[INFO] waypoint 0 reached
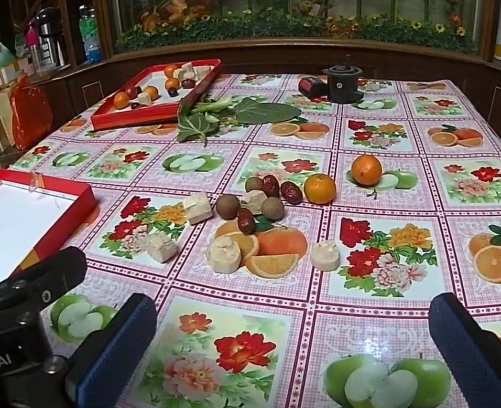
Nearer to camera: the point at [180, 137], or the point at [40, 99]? the point at [180, 137]
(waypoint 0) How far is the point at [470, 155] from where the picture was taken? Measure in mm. 361 mm
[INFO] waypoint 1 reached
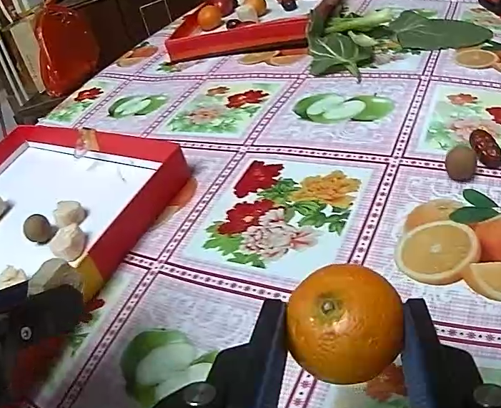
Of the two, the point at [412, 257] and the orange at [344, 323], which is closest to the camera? the orange at [344, 323]
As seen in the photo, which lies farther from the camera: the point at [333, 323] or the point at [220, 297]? the point at [220, 297]
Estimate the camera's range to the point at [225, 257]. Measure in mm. 267 mm
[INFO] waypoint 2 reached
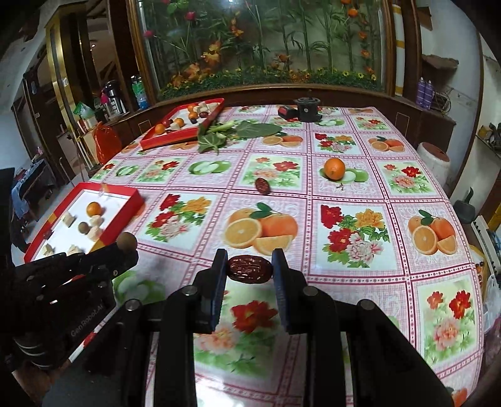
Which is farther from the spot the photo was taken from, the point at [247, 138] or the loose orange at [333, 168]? the point at [247, 138]
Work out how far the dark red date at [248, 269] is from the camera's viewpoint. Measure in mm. 107 mm
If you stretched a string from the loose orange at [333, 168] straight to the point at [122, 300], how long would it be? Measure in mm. 338 mm
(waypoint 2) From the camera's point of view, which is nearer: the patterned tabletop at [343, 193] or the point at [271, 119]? the patterned tabletop at [343, 193]
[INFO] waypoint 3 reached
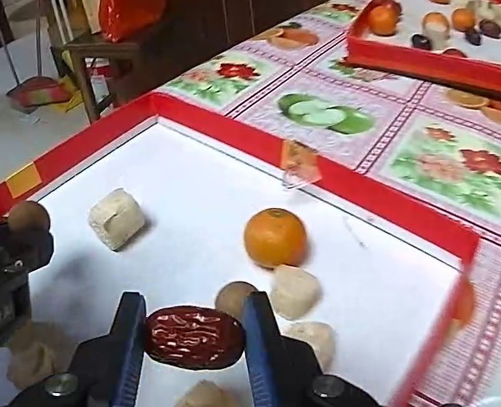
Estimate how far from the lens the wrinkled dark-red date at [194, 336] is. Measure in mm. 108 mm
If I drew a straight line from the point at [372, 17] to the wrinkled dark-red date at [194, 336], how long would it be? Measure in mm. 460 mm
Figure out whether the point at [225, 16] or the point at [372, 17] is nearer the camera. the point at [372, 17]
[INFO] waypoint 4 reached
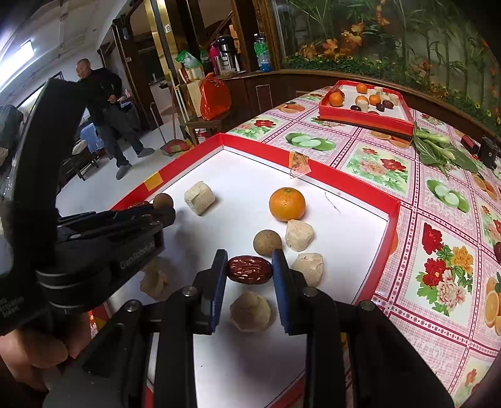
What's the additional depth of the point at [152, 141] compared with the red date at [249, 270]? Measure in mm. 2526 mm
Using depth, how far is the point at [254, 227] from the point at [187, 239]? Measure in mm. 67 mm
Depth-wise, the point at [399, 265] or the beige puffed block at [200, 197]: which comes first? the point at [399, 265]
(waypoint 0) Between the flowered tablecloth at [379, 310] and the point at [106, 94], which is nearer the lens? the flowered tablecloth at [379, 310]
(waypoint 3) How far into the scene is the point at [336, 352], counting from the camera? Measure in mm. 191 mm
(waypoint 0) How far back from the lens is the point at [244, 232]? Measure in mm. 305 mm
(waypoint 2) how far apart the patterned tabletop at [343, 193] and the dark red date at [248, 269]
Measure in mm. 212 mm
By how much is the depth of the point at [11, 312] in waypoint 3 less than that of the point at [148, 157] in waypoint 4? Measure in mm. 2097 mm
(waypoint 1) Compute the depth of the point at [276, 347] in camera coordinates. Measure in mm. 100 mm
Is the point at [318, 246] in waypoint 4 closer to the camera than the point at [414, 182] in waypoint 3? yes
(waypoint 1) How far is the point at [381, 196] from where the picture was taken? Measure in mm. 269 mm
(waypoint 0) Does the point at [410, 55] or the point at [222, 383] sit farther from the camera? the point at [410, 55]
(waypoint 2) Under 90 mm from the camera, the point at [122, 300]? no
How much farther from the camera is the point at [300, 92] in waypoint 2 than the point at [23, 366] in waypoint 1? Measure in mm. 813 mm
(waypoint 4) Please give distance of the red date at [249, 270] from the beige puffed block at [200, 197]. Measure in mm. 107 mm
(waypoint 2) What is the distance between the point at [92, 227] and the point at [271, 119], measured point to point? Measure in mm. 510 mm
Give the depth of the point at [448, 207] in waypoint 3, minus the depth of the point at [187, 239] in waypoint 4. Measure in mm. 79 mm
